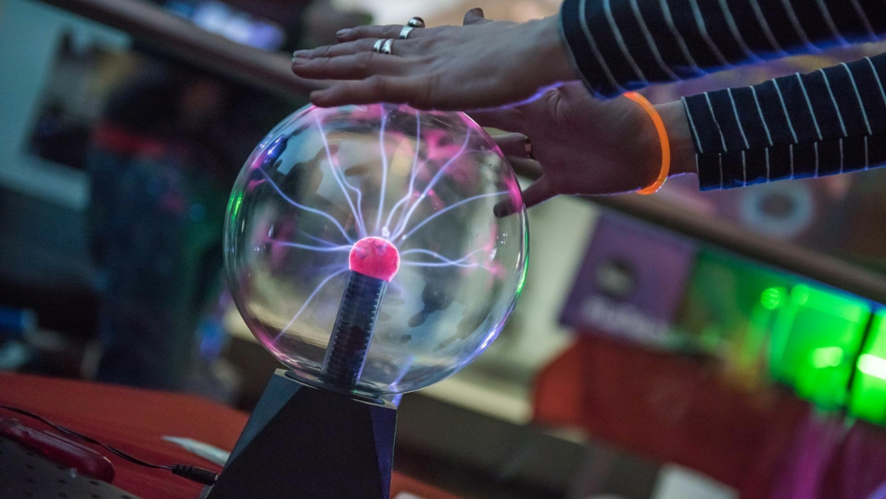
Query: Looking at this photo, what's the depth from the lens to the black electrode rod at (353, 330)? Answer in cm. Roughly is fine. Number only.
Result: 69
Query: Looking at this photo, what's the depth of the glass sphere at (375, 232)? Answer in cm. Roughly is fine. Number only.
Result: 71
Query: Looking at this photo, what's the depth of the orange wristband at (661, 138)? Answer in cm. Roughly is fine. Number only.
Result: 79
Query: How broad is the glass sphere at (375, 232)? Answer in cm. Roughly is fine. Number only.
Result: 20
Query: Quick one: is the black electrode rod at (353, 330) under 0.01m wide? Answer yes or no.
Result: no
